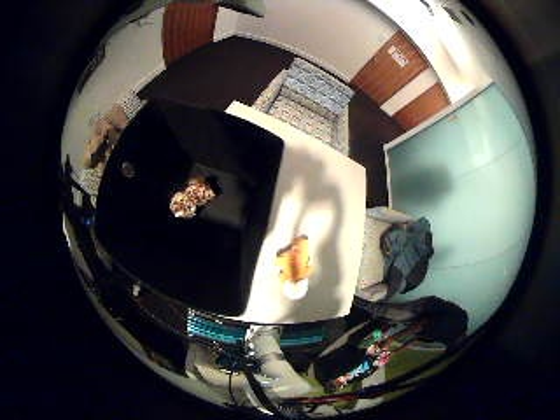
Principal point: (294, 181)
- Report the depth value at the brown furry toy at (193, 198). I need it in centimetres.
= 30.1
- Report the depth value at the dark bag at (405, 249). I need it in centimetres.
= 96.6
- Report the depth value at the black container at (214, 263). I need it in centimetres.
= 24.0
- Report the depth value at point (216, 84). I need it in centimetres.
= 138.4
